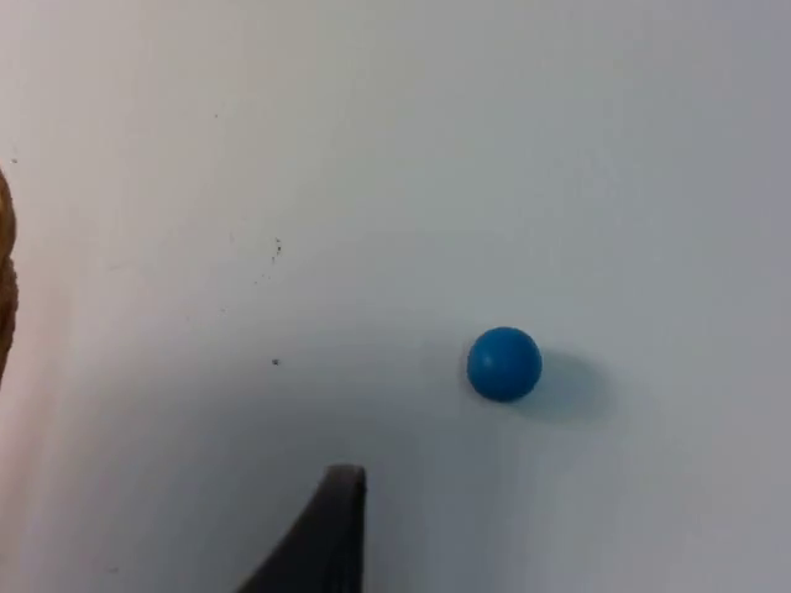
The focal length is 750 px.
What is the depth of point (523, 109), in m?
0.542
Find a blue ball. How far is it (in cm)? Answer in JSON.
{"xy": [503, 361], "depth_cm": 42.2}
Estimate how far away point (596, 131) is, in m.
0.535
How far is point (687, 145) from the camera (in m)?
0.530
